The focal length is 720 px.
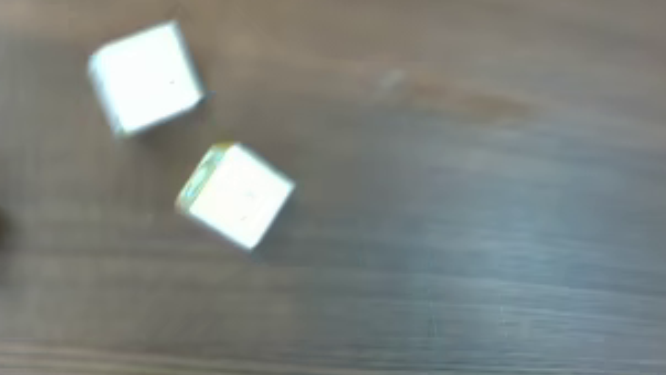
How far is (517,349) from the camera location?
37.1cm

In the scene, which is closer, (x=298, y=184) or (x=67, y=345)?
(x=67, y=345)

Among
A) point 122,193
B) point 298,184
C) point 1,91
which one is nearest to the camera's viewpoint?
point 1,91

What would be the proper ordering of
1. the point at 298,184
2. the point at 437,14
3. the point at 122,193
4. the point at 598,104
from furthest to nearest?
the point at 598,104 > the point at 437,14 > the point at 298,184 > the point at 122,193

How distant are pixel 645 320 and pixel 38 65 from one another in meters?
0.339

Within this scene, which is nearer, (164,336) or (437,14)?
(164,336)

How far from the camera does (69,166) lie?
0.271 m

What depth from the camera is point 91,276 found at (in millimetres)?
278

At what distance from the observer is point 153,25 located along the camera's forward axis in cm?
28.1

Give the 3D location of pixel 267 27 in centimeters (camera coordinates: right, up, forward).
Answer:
(-2.8, 6.8, 30.2)

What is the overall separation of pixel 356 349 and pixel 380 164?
8.5 centimetres

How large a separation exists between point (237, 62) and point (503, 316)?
7.24 inches

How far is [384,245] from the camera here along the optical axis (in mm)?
334

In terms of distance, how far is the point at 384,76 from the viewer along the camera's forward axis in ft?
1.076

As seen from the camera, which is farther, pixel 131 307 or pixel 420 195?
pixel 420 195

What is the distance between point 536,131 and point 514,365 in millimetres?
119

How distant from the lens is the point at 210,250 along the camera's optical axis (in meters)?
0.298

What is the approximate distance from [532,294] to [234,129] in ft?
0.586

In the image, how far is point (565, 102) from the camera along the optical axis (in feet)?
1.225

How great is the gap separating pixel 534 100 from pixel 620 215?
0.278 ft

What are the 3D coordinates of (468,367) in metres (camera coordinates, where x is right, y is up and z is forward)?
(0.066, -0.088, 0.358)

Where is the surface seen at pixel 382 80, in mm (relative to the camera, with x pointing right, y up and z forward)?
(22, 49, 328)

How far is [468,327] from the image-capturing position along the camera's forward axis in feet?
1.169
